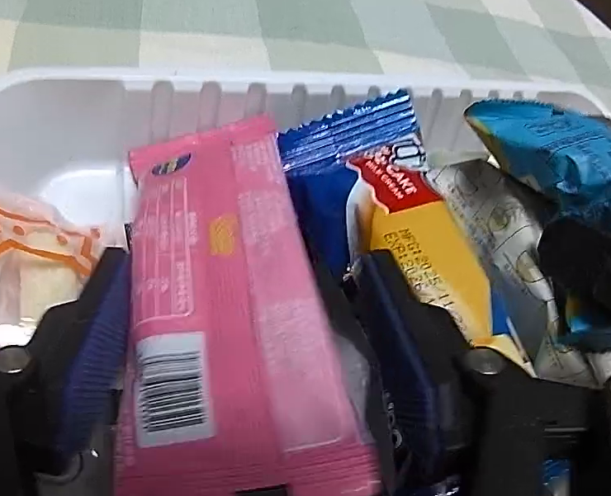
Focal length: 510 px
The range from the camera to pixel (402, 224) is 14.4 cm.
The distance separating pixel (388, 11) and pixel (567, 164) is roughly 15.9 cm.
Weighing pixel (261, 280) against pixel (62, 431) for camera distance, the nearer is pixel (62, 431).
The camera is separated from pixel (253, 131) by 15.3 cm.
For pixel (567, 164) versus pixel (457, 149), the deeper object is pixel (457, 149).
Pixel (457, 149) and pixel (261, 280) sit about 13.1 cm from each other.
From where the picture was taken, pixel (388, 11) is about 25.4 cm away.
